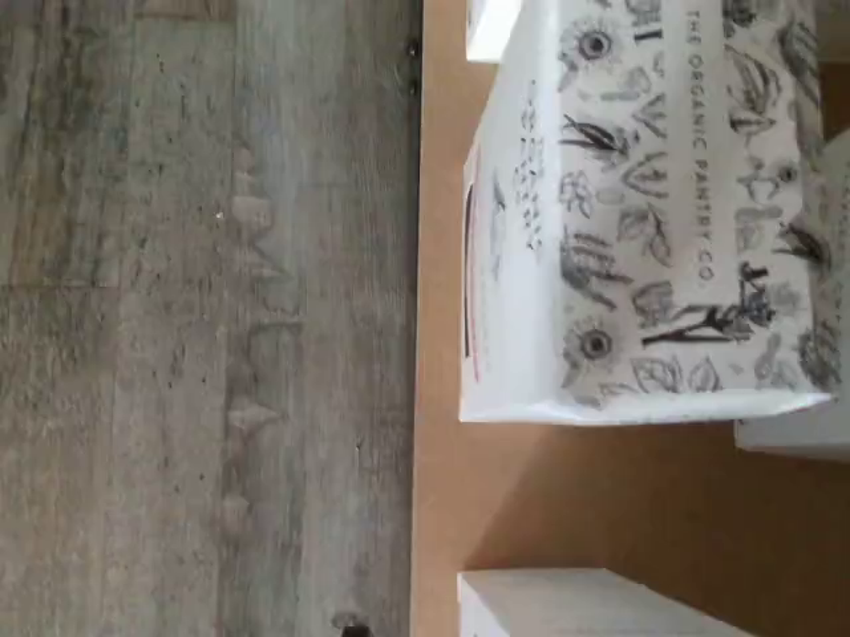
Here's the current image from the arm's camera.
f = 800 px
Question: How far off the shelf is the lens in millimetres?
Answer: 356

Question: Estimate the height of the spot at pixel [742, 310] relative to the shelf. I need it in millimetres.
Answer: 186

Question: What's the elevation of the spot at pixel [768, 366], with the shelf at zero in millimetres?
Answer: 187

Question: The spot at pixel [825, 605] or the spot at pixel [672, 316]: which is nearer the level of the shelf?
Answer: spot at pixel [825, 605]

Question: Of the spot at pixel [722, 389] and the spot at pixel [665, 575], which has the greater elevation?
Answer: spot at pixel [722, 389]

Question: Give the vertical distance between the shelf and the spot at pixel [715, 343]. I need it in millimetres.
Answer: 186

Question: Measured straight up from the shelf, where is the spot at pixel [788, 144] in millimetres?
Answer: 184

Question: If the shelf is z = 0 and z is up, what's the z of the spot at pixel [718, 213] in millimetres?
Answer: 185

